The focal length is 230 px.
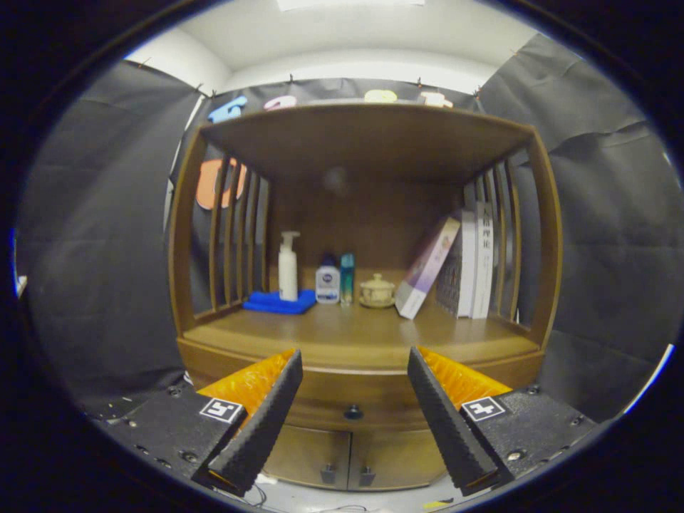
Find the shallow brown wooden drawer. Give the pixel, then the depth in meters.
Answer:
[353,408], 0.231 meters

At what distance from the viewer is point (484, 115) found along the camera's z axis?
0.212 meters

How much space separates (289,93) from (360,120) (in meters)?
1.152

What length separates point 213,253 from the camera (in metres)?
0.368

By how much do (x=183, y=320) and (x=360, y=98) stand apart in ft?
4.287

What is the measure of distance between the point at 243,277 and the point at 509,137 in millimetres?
604

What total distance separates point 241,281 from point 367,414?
0.387 metres

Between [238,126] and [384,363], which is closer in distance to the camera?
[384,363]

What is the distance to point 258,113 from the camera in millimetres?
249

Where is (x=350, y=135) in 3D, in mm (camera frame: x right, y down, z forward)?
(11, -228, 327)

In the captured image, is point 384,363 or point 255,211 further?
point 255,211

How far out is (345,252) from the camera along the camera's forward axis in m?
0.577

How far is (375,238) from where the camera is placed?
1.860 ft

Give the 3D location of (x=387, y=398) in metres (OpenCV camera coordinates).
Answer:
(0.054, 0.201, 0.225)

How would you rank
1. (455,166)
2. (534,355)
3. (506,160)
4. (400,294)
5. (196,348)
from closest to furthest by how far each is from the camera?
(534,355) < (196,348) < (506,160) < (455,166) < (400,294)

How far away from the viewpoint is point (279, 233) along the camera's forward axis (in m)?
0.595

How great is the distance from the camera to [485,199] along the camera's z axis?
1.304 feet

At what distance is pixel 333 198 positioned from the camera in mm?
575
